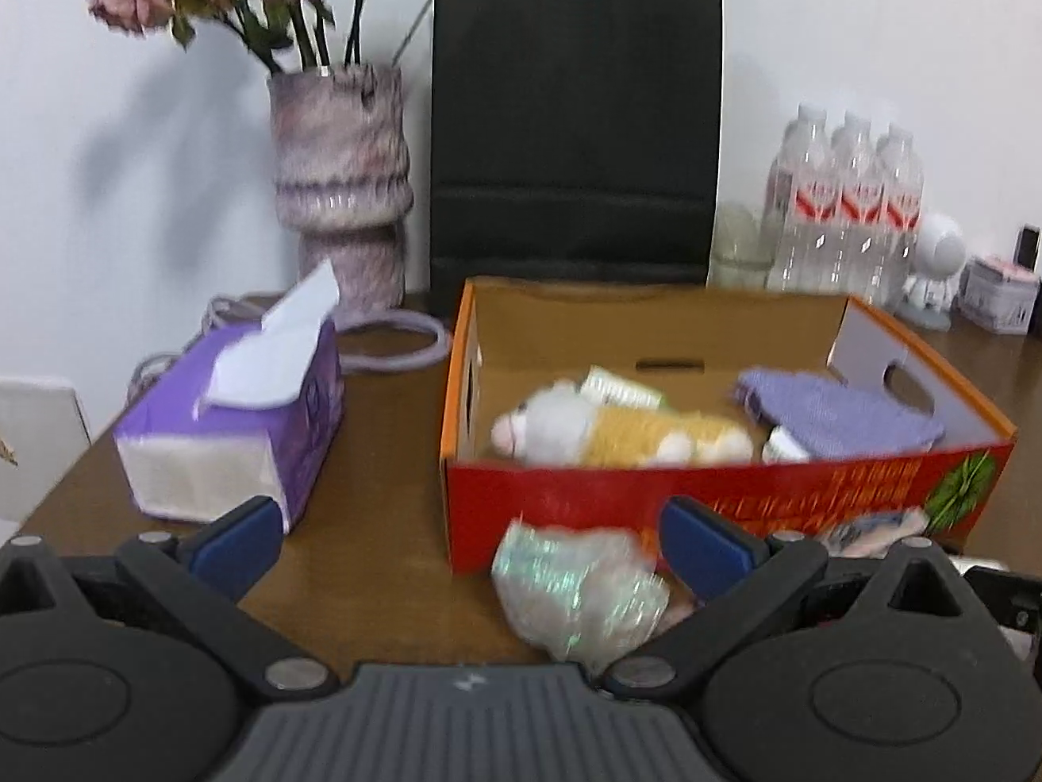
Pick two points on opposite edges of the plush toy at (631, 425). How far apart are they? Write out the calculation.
Physical size ≈ 13.5 cm
Endpoints: (495, 421), (743, 429)
Apparent size = sqrt((743 - 495)^2 + (429 - 421)^2) = 248 px
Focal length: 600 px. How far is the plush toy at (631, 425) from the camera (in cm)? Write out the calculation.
Depth = focal length * physical size / apparent size = 600 * 13.5 / 248 = 32.7 cm
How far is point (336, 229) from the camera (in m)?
0.513
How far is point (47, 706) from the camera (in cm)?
4.2
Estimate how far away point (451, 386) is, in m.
0.300
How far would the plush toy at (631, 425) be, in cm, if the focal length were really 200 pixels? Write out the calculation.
Depth = focal length * physical size / apparent size = 200 * 13.5 / 248 = 10.9 cm
